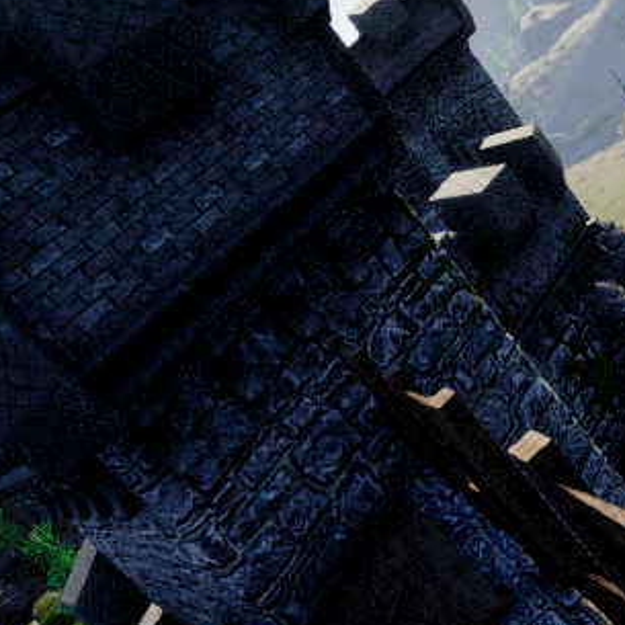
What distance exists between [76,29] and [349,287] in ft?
12.2

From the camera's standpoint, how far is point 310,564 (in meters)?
6.43

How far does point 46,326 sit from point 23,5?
260cm

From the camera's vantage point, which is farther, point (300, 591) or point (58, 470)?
point (300, 591)

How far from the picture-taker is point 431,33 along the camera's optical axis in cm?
2612

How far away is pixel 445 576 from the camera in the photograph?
540cm

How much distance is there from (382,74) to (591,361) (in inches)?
546

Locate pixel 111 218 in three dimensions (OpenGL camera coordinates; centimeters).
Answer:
(-180, 81, -590)

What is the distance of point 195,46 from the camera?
252 inches

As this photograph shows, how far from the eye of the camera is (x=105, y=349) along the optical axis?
5.47m

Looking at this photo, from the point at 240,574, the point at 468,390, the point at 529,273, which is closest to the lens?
the point at 240,574

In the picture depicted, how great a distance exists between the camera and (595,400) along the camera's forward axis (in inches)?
694

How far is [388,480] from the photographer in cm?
720

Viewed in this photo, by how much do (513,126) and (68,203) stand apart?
2470 cm

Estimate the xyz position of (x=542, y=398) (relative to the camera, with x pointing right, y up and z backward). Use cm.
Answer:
(308, -120, -885)

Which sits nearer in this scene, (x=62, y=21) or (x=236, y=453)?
(x=62, y=21)

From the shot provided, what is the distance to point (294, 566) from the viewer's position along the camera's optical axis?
6.33 metres

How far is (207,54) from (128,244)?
6.72 ft

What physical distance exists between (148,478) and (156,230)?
229cm

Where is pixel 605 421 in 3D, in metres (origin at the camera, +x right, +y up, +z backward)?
(7.83, -3.00, -17.61)

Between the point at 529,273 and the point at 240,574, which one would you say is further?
the point at 529,273

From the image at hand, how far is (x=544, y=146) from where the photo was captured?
17864 mm

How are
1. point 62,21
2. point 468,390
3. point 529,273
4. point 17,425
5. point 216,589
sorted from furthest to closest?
1. point 529,273
2. point 468,390
3. point 216,589
4. point 62,21
5. point 17,425
